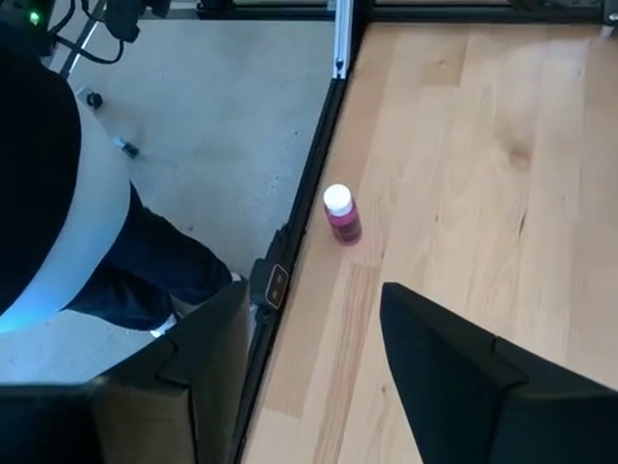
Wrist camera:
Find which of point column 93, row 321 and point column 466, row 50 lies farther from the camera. point column 93, row 321
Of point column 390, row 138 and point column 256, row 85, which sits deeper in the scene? point column 256, row 85
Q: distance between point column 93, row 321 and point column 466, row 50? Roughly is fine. approx. 1.4 m
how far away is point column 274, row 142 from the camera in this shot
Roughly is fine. approx. 1.6 m
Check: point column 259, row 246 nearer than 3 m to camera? yes
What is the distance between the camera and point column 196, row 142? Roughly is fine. approx. 1.7 m
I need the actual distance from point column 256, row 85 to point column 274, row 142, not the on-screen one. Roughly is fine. approx. 0.3 m
